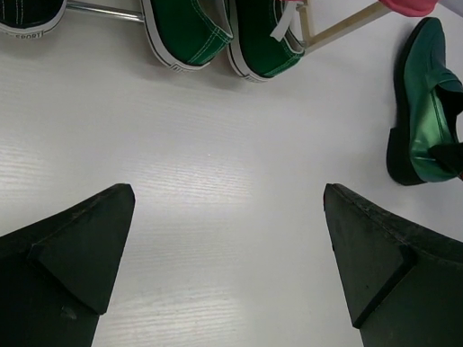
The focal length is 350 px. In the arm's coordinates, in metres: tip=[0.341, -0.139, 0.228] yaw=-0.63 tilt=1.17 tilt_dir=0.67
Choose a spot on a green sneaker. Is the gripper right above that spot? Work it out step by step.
Green sneaker: at (188, 36)
Spot straight below the gripper: (113, 208)
Offset right in the image ≈ 0.037 m
Offset up in the image ≈ 0.147 m
Image right, in the arm's axes = (cos(yaw), sin(yaw)) = (cos(-0.63), sin(-0.63)) = (0.808, -0.589)
Image up, in the arm's axes = (-sin(yaw), cos(yaw)) = (0.589, 0.808)
Move = offset right · image right + offset up · image up = 0.037 · (0.808, -0.589) + 0.147 · (0.589, 0.808) = (0.116, 0.097) m
New position = tip + move = (0.341, -0.139) + (0.116, 0.097) = (0.457, -0.042) m
Length of the move = √(0.116² + 0.097²) = 0.151 m
Lined up (within 0.02 m)? 0.151 ≥ 0.02, so no
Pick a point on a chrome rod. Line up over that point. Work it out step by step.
Chrome rod: at (106, 13)
Spot straight below the gripper: (113, 208)
Offset right in the image ≈ -0.025 m
Offset up in the image ≈ 0.180 m
Image right, in the arm's axes = (cos(yaw), sin(yaw)) = (cos(-0.63), sin(-0.63)) = (0.808, -0.589)
Image up, in the arm's axes = (-sin(yaw), cos(yaw)) = (0.589, 0.808)
Move = offset right · image right + offset up · image up = -0.025 · (0.808, -0.589) + 0.180 · (0.589, 0.808) = (0.086, 0.160) m
New position = tip + move = (0.341, -0.139) + (0.086, 0.160) = (0.427, 0.021) m
Length of the move = √(0.086² + 0.160²) = 0.182 m
Lined up before the move (within 0.02 m)? 0.182 ≥ 0.02, so no
